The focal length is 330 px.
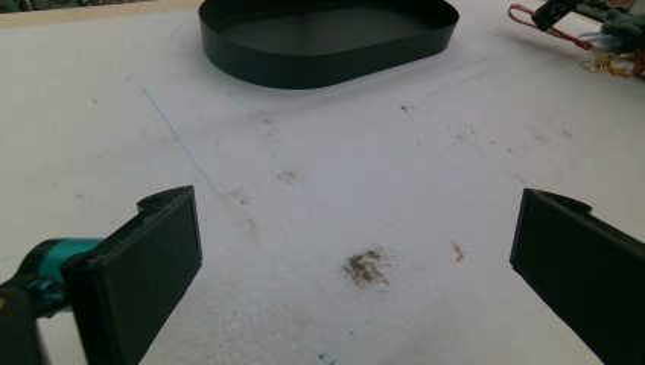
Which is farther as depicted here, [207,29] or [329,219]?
[207,29]

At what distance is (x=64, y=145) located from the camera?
0.205 m

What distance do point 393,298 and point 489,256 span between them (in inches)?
2.72

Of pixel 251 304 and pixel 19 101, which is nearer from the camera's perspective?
pixel 251 304

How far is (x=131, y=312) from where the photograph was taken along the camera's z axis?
0.198 feet

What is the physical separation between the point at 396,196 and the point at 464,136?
10.6 centimetres

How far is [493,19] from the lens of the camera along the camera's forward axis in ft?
1.729

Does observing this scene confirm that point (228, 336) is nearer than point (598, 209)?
Yes

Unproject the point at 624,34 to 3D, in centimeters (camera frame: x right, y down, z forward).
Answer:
(39.4, -19.4, 43.0)

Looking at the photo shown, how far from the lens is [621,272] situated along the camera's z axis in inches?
2.50

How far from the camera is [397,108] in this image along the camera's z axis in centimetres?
29.3

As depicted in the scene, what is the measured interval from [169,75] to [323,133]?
5.63 inches

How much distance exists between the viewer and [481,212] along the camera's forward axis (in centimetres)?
21.6

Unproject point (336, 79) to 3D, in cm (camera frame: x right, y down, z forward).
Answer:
(1.3, -9.3, 29.8)

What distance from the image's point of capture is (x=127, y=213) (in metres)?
0.177

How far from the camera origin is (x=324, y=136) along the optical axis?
249 mm

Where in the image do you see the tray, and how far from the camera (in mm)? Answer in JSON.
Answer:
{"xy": [327, 61], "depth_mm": 277}

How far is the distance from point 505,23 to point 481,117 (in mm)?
324

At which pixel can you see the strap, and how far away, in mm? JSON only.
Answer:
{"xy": [580, 43], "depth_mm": 472}
